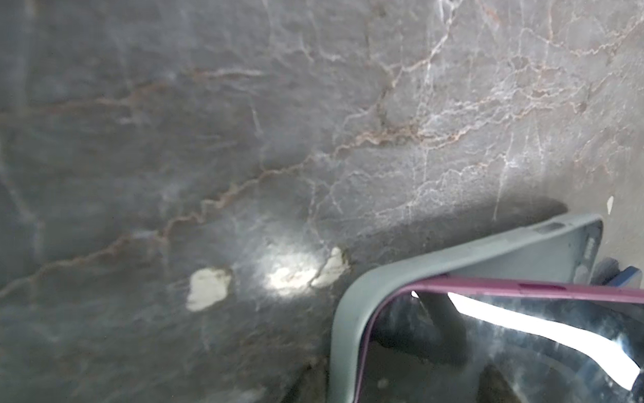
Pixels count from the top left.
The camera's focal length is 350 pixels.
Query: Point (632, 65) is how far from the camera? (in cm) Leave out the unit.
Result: 14.7
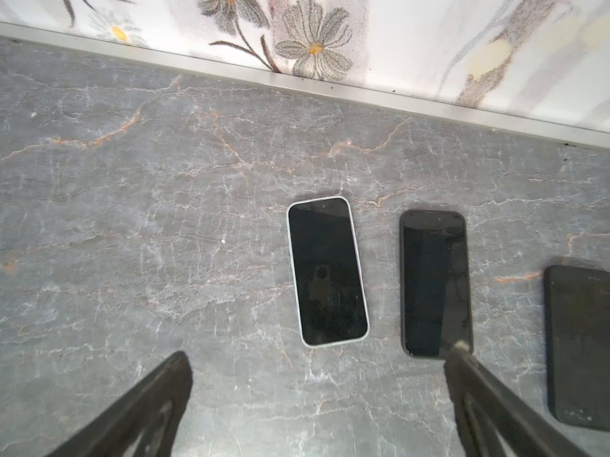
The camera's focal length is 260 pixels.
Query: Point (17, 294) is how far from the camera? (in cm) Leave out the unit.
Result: 31.1
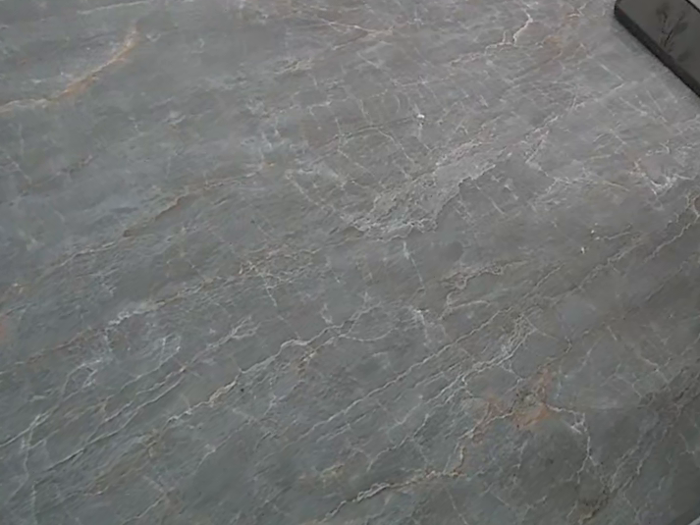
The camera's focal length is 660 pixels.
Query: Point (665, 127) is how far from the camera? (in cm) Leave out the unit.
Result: 43.9
